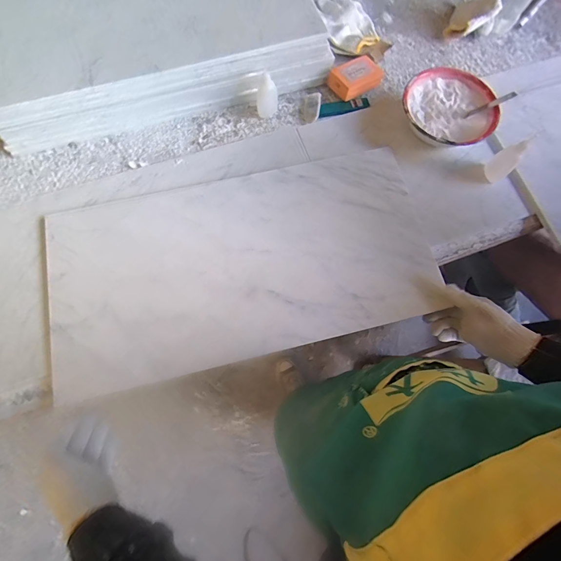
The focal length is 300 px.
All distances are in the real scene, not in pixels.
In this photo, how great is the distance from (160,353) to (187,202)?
0.247 metres

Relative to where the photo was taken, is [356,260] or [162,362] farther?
[356,260]

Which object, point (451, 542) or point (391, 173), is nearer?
point (451, 542)

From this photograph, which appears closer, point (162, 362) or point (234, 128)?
point (162, 362)

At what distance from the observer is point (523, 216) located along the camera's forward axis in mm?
527

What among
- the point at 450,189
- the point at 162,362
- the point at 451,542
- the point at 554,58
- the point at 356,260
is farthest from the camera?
the point at 554,58

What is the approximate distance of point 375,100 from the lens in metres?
0.592

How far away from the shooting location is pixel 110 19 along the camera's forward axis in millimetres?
518

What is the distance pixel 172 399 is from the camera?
1.141 m

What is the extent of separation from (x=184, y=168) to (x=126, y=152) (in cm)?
12.1

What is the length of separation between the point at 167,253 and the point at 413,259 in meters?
0.398

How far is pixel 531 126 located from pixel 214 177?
23.69 inches

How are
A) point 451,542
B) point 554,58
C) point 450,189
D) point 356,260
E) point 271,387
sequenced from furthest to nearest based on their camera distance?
point 271,387 > point 554,58 > point 450,189 > point 356,260 > point 451,542

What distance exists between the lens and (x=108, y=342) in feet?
1.456

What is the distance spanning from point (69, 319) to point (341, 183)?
0.486 metres

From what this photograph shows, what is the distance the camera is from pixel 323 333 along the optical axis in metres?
0.447

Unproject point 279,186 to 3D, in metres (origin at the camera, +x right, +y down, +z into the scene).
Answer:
(-0.002, -0.164, 0.518)

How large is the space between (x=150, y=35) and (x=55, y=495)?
70.0 cm

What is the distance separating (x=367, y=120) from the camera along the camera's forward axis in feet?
1.838

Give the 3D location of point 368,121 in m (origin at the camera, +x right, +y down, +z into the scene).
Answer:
(0.165, -0.300, 0.561)

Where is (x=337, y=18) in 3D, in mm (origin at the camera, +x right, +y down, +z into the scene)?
(121, -557, 633)

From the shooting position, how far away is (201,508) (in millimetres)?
1070

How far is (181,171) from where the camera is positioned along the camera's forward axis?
1.725 feet
